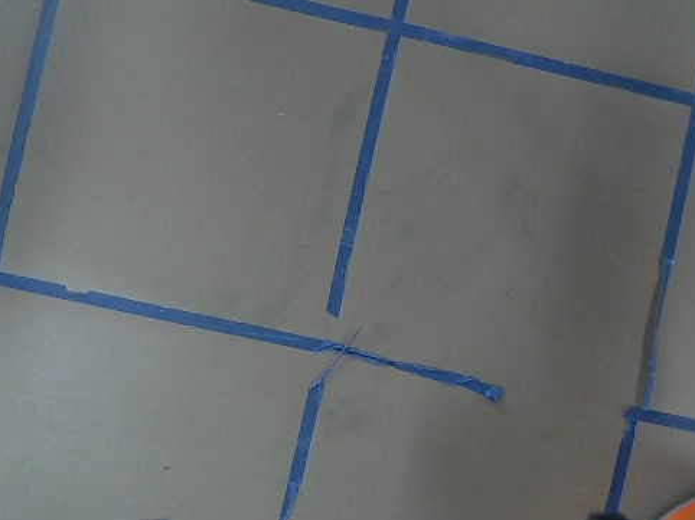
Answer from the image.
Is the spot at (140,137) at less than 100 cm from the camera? yes
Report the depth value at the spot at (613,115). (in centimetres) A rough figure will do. 51
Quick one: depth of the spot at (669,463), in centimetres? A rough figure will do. 50
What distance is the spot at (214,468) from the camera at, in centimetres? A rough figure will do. 47
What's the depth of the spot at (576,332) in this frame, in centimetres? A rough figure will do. 50
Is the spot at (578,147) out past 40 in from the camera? no
